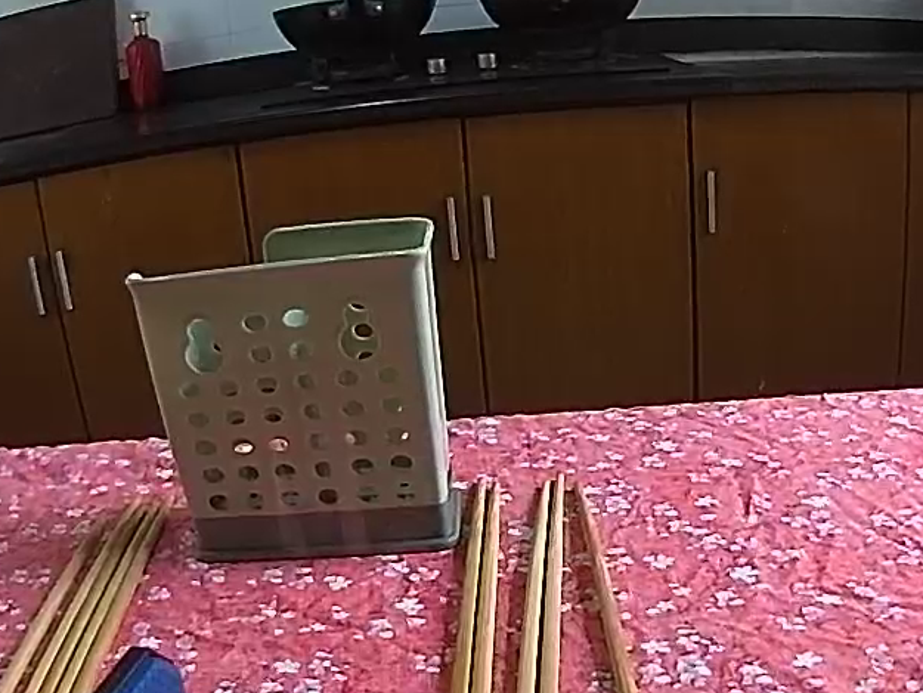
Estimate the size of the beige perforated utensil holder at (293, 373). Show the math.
Real size ≈ 15.4 cm
Edges: (278, 231), (308, 555)
Size in the image = sqrt((308 - 278)^2 + (555 - 231)^2) = 325 px
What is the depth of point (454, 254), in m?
1.511
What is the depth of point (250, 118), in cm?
139.4
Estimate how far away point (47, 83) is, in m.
1.736
